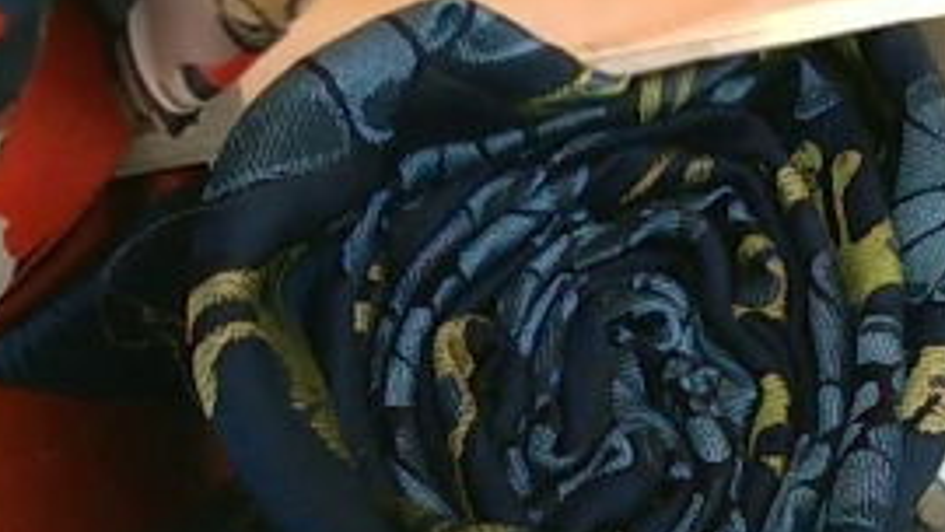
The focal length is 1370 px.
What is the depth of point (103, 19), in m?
0.09
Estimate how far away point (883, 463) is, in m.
0.10
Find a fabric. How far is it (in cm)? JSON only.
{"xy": [582, 362], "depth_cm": 11.0}
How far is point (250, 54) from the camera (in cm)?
7.6
